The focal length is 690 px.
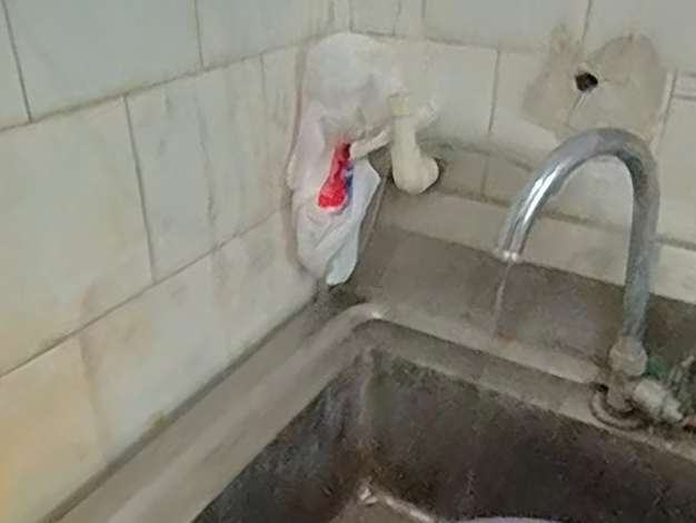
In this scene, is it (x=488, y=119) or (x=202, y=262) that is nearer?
(x=202, y=262)

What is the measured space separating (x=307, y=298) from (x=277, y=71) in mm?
235

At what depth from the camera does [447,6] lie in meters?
0.623

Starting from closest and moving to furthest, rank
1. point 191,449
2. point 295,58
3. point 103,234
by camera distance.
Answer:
point 103,234
point 191,449
point 295,58

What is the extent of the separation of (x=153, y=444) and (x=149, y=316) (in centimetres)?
10.4

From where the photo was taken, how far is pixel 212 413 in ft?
1.903

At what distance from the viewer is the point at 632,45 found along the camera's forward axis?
560 millimetres

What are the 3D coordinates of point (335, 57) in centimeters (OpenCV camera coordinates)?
(-1.1, -17.0, 57.4)

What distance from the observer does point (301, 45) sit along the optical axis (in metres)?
0.603

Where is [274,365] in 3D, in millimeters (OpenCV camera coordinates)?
(-68, 96, 636)

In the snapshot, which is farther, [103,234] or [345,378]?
[345,378]

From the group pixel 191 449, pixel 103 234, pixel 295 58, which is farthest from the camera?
pixel 295 58

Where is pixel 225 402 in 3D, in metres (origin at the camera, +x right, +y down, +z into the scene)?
(-0.105, 0.121, 0.590)

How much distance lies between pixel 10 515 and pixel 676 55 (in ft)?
1.954

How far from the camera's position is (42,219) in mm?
424

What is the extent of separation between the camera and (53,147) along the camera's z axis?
421mm

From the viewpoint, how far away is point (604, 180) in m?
0.600

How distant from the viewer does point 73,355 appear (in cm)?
48.1

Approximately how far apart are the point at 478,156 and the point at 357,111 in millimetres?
129

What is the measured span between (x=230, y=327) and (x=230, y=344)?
0.64 inches

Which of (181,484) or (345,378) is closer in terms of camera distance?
(181,484)

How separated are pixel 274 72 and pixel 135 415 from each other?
30.5cm

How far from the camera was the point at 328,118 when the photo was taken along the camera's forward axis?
0.605 metres
